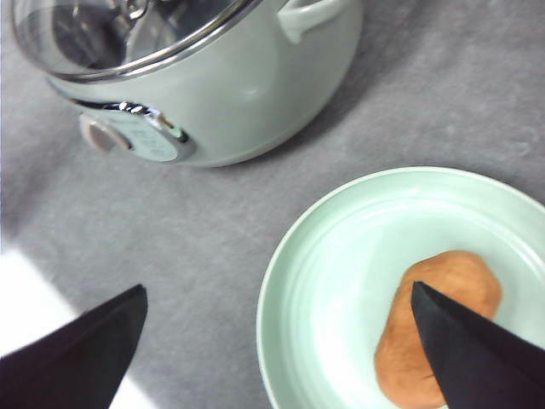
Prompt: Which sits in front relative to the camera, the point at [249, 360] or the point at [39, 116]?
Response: The point at [249, 360].

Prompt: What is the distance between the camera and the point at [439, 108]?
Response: 295mm.

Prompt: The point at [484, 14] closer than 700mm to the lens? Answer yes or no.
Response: Yes.

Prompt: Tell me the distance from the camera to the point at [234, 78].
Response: 234mm.

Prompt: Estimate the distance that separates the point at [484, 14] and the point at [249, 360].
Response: 325mm.

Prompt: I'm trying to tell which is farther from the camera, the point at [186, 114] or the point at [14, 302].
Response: The point at [14, 302].

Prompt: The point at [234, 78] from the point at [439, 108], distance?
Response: 162mm.

